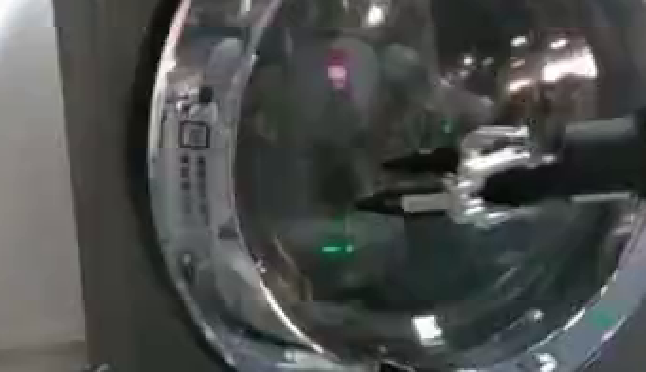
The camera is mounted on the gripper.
Taking depth into account, the spot at pixel x=33, y=10 and the spot at pixel x=21, y=137 are 24.7 cm apart.
Checking the spot at pixel x=112, y=48 against the spot at pixel x=21, y=137, the farther from the camera turns out to be the spot at pixel x=21, y=137.
The spot at pixel x=36, y=241 has a depth from the camera of 122.1 cm.
Straight-line distance, the spot at pixel x=36, y=241 to the spot at pixel x=287, y=236: 87.2 cm.
Between the spot at pixel x=287, y=236 and the spot at pixel x=33, y=10, the more distant from the lens is the spot at pixel x=33, y=10.
Taking depth into account, the spot at pixel x=112, y=48 and the spot at pixel x=107, y=317 are 24.3 cm apart.
From where the picture was taken, the spot at pixel x=262, y=73 is about 52.4 cm away.
Relative to the camera, the spot at pixel x=107, y=317 sits at a depth of 55.2 cm.
